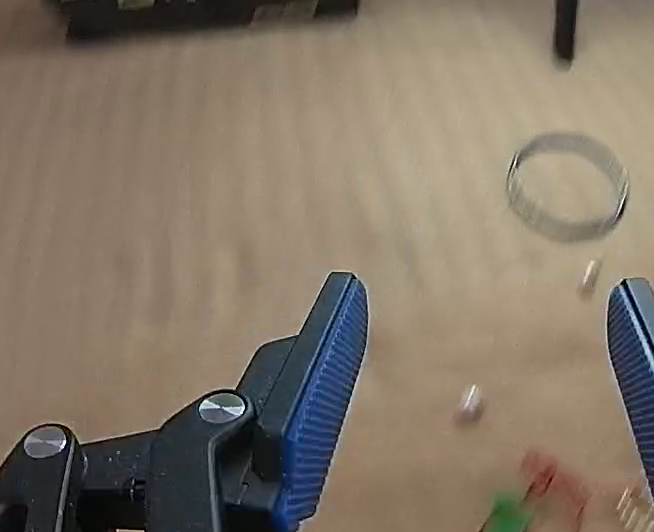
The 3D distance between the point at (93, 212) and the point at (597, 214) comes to 28.7 cm.
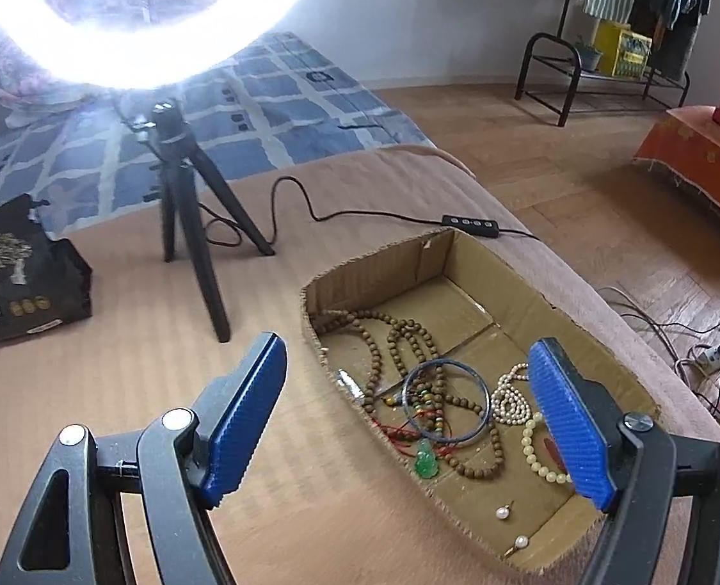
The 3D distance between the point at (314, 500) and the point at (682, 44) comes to 261.8 cm.
